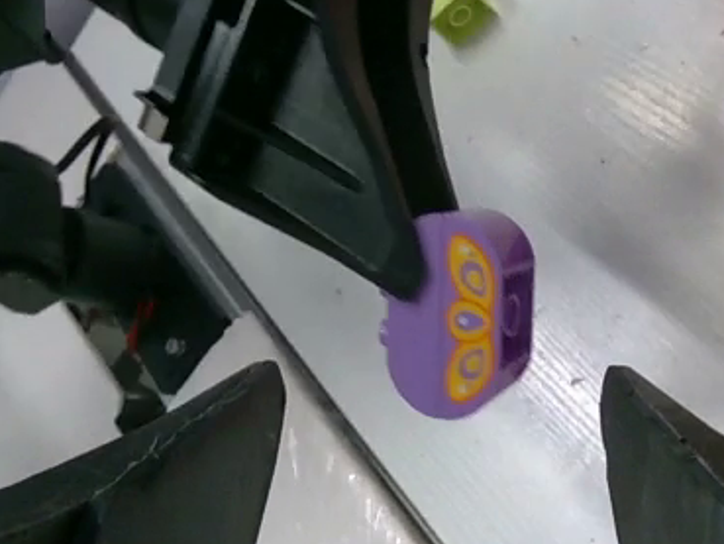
Which is closer to the camera if you compare the spot at pixel column 446, row 258 and the spot at pixel column 434, row 444?
the spot at pixel column 446, row 258

Could you estimate how far the spot at pixel column 715, row 240 is from the camera, in centimeters?
about 32.8 cm

So how far away from us is the spot at pixel column 654, row 317 in this picture, in centimeters?
about 34.0 cm

Answer this for the image: the spot at pixel column 254, row 411 closer to the camera than the spot at pixel column 144, row 69?
yes

So how far away from us is the spot at pixel column 538, row 440 in this picture, in centimeters?
about 36.5 cm

